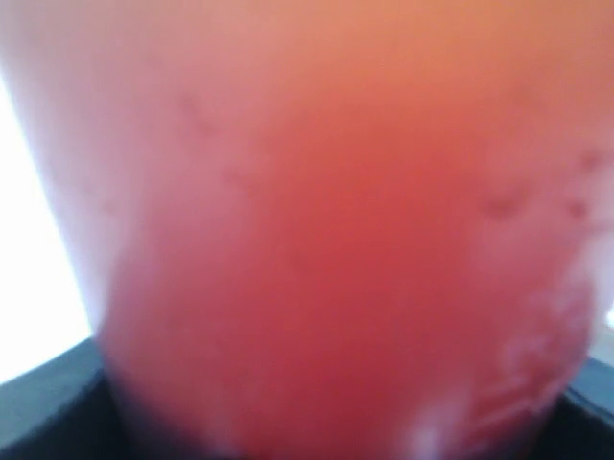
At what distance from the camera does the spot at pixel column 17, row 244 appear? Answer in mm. Around 173 mm.
